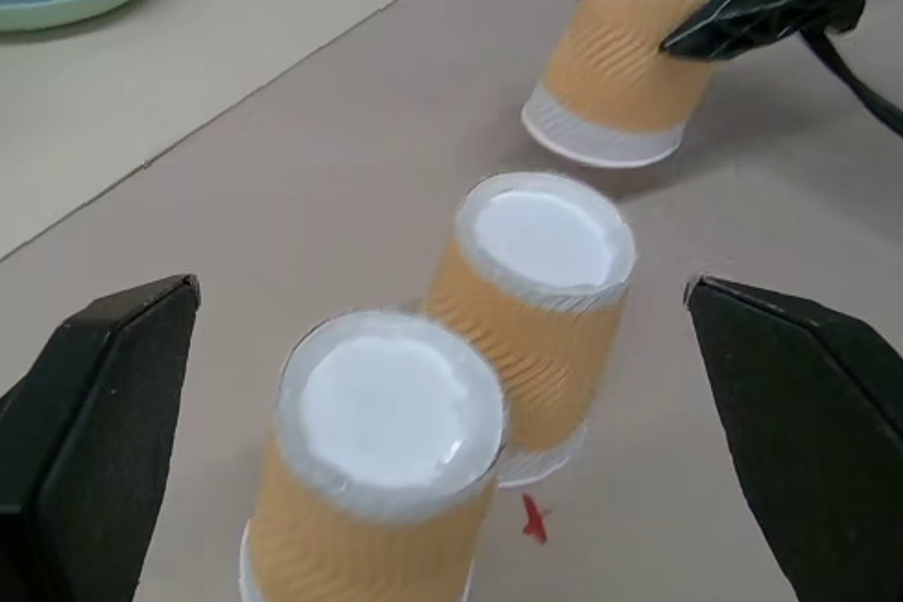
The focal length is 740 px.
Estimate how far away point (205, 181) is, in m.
0.331
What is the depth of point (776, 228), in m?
0.343
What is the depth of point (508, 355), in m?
0.203
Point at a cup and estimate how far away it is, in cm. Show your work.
Pixel: (612, 104)
Edge pixels: (575, 9), (709, 76)
Size in the image = √((709 - 575)² + (76 - 9)²) = 150 px
Physical size ≈ 6.2 cm
Depth = focal length · physical size / size in the image = 740 · 6.2 / 150 = 30.6 cm
